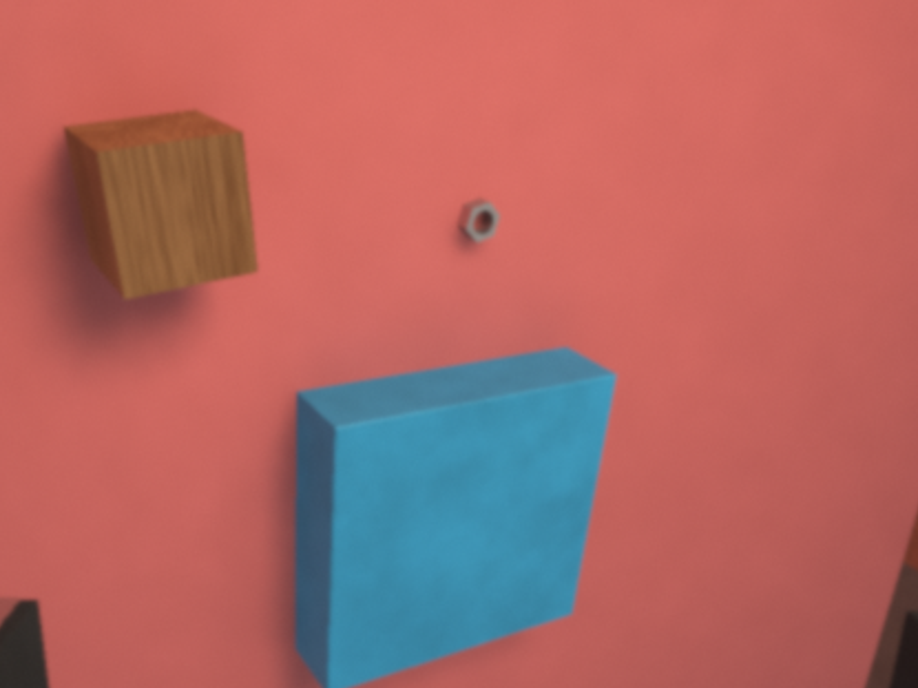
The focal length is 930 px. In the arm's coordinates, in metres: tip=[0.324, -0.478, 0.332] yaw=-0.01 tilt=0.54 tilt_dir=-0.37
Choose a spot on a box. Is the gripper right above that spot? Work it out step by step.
Box: pixel (443, 509)
Spot straight below the gripper: (31, 184)
Error right in the picture ≈ 0.153 m
Error up in the picture ≈ -0.157 m
Picture right, in the arm's axes = (cos(yaw), sin(yaw)) = (cos(-0.01), sin(-0.01)) = (1.000, -0.010)
Picture up, in the arm's axes = (-sin(yaw), cos(yaw)) = (0.010, 1.000)
Move = error right · picture right + error up · picture up = 0.153 · (1.000, -0.010) + (-0.157) · (0.010, 1.000) = (0.151, -0.159) m
New position = tip + move = (0.324, -0.478) + (0.151, -0.159) = (0.475, -0.637) m
Length of the move = √(0.151² + (-0.159)²) = 0.219 m
Lined up (within 0.02 m)? 0.219 ≥ 0.02, so no
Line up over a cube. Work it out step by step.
Cube: pixel (164, 200)
Spot straight below the gripper: (31, 184)
Error right in the picture ≈ 0.034 m
Error up in the picture ≈ 0.001 m
Picture right, in the arm's axes = (cos(yaw), sin(yaw)) = (cos(-0.01), sin(-0.01)) = (1.000, -0.010)
Picture up, in the arm's axes = (-sin(yaw), cos(yaw)) = (0.010, 1.000)
Move = error right · picture right + error up · picture up = 0.034 · (1.000, -0.010) + 0.001 · (0.010, 1.000) = (0.034, 0.001) m
New position = tip + move = (0.324, -0.478) + (0.034, 0.001) = (0.358, -0.477) m
Length of the move = √(0.034² + 0.001²) = 0.034 m
Already lined up (within 0.02 m)? 0.034 ≥ 0.02, so no
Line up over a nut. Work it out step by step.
Nut: pixel (483, 226)
Spot straight below the gripper: (31, 184)
Error right in the picture ≈ 0.191 m
Error up in the picture ≈ -0.038 m
Picture right, in the arm's axes = (cos(yaw), sin(yaw)) = (cos(-0.01), sin(-0.01)) = (1.000, -0.010)
Picture up, in the arm's axes = (-sin(yaw), cos(yaw)) = (0.010, 1.000)
Move = error right · picture right + error up · picture up = 0.191 · (1.000, -0.010) + (-0.038) · (0.010, 1.000) = (0.191, -0.040) m
New position = tip + move = (0.324, -0.478) + (0.191, -0.040) = (0.515, -0.518) m
Length of the move = √(0.191² + (-0.040)²) = 0.195 m
Already lined up (within 0.02 m)? 0.195 ≥ 0.02, so no
